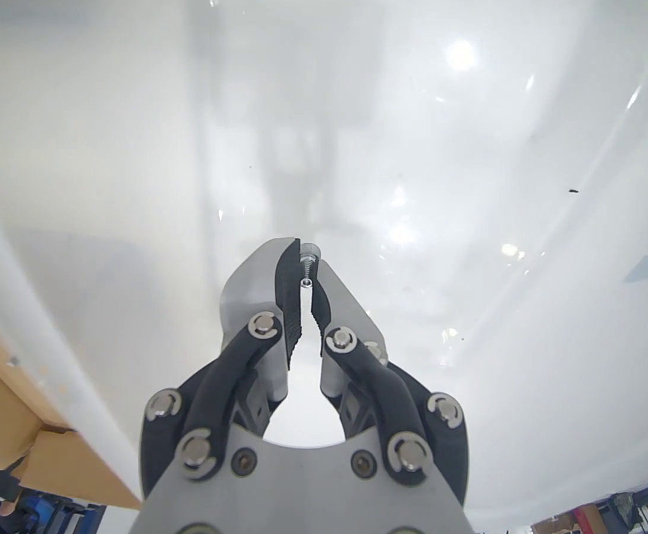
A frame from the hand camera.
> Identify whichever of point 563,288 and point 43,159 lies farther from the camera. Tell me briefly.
Point 563,288.
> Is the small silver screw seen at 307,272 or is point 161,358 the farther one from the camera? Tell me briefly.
point 161,358
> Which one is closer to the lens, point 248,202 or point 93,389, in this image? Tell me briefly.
Point 248,202, it seems.
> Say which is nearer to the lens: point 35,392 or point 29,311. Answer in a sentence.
Point 29,311 is closer to the camera.
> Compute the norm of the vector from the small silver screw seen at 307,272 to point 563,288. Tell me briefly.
approx 157 mm
